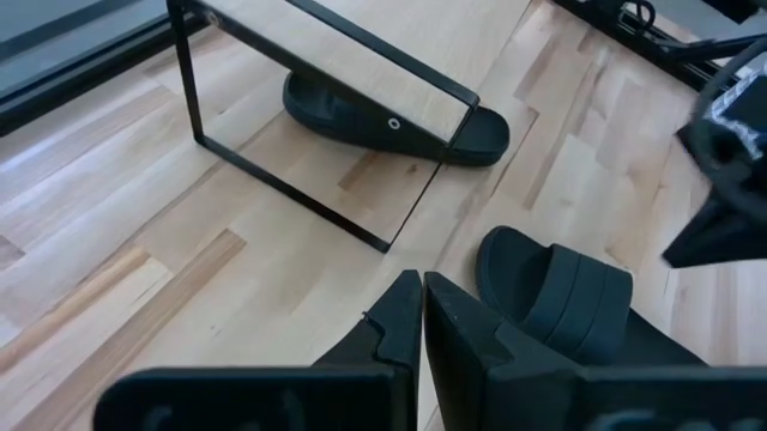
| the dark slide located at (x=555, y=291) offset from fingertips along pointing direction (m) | 0.179 |
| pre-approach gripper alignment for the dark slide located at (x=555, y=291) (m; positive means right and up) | 0.126, -0.107 |
